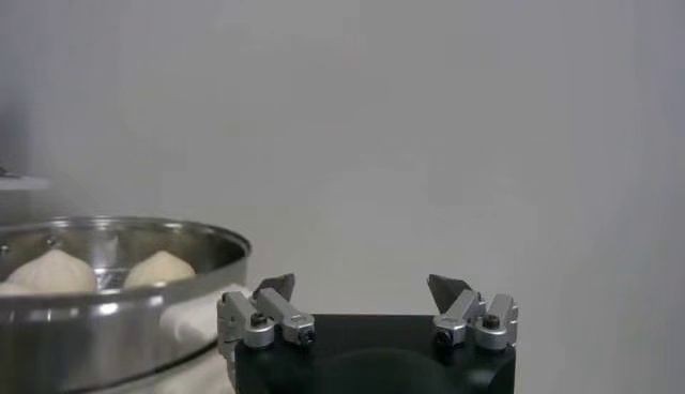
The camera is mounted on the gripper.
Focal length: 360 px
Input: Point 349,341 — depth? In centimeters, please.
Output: ~15.0 centimeters
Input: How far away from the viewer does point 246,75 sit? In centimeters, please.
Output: ~65.4 centimeters
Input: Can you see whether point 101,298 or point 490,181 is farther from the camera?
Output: Point 490,181
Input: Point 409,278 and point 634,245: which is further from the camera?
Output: Point 409,278
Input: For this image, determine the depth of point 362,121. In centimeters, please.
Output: ~55.8 centimeters
